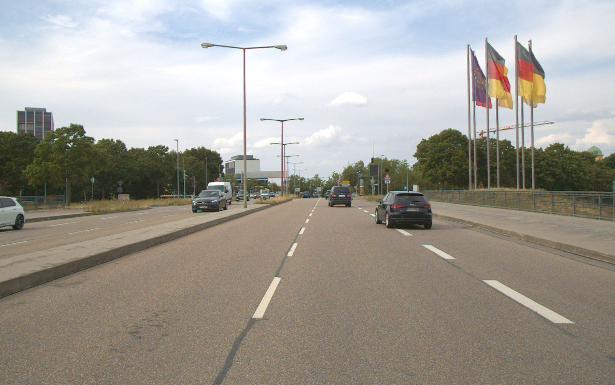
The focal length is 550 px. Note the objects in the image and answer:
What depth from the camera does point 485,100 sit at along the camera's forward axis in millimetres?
72517

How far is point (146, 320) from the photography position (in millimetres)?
6195

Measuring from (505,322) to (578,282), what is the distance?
365 cm

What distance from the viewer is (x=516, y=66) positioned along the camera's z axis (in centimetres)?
6946

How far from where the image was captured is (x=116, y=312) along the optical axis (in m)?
6.58

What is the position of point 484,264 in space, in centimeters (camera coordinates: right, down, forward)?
(360, 139, 1120)

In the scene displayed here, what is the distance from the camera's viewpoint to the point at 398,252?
1315cm

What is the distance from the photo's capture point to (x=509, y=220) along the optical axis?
74.7 ft

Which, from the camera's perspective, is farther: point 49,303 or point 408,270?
point 408,270

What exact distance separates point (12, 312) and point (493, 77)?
71.0 m

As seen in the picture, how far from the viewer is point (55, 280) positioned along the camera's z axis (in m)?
8.78

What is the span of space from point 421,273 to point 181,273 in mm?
4253

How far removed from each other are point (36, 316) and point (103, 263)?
14.7 feet

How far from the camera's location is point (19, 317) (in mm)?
6258

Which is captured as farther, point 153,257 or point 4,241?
point 4,241

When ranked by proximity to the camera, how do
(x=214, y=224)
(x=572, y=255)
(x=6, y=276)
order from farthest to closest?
1. (x=214, y=224)
2. (x=572, y=255)
3. (x=6, y=276)

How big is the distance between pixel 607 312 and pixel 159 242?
1080cm

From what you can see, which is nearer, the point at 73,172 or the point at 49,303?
the point at 49,303

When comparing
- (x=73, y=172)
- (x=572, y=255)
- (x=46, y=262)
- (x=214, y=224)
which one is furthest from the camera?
(x=73, y=172)

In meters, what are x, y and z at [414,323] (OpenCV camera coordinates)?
(1.19, 1.38, 6.12)

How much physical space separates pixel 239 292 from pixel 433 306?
8.78 ft

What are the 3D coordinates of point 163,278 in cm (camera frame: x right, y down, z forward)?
(-234, 134, 905)

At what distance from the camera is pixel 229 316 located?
6.39m
